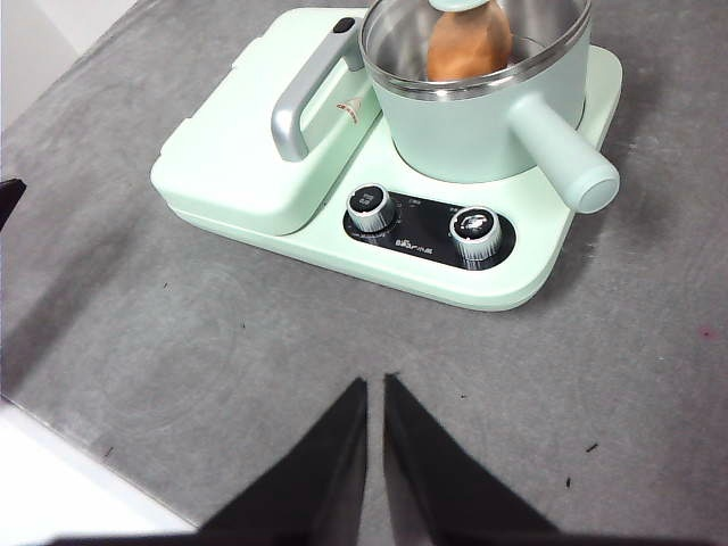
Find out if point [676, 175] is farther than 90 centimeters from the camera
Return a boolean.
false
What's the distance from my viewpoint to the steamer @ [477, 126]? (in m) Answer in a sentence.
The depth of the steamer @ [477, 126] is 0.339 meters.
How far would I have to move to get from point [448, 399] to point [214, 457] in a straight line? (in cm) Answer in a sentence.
The distance separating point [448, 399] and point [214, 457] is roughly 18.2 centimeters.
